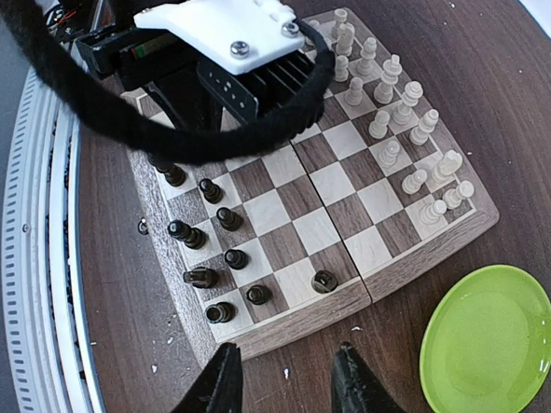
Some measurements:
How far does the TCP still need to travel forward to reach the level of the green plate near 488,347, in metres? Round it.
0.08 m ahead.
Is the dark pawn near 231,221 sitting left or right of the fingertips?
Left, that's it.
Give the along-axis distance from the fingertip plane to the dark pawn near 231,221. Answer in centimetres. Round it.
The dark pawn near 231,221 is 14 cm ahead.
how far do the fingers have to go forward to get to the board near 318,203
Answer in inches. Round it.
The board near 318,203 is 6 in ahead.
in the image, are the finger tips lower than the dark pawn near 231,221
Yes.
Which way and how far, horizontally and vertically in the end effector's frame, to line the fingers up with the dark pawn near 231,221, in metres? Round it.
In the end effector's frame, pointing the fingers straight at the dark pawn near 231,221 calls for a shift of 0.04 m to the left and 0.03 m down.
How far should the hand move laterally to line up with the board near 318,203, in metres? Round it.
0.03 m to the right or so.
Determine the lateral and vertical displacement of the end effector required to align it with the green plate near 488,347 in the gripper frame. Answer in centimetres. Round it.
Move 18 cm to the right and 13 cm down.
